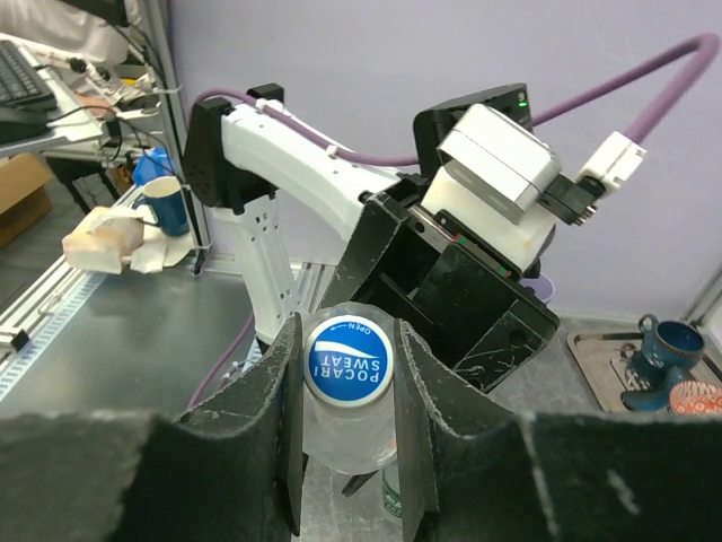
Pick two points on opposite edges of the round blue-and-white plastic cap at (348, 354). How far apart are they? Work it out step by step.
Real span ≈ 2.8 cm
Edges: (348, 315), (348, 407)
Span in pixels = 407 - 315 = 92 px
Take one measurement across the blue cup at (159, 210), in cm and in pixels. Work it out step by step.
Real span ≈ 11.5 cm
Edges: (154, 179), (163, 233)
Span in pixels = √((163 - 154)² + (233 - 179)²) = 55 px
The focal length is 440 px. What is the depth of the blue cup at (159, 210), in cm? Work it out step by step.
Distance = focal length · real span / span in pixels = 440 · 11.5 / 55 = 92.0 cm
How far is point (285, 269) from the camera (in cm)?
56.1
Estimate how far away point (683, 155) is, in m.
0.700
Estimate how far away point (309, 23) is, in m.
0.641
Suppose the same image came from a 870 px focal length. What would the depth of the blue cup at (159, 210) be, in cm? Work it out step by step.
Distance = focal length · real span / span in pixels = 870 · 11.5 / 55 = 181.9 cm
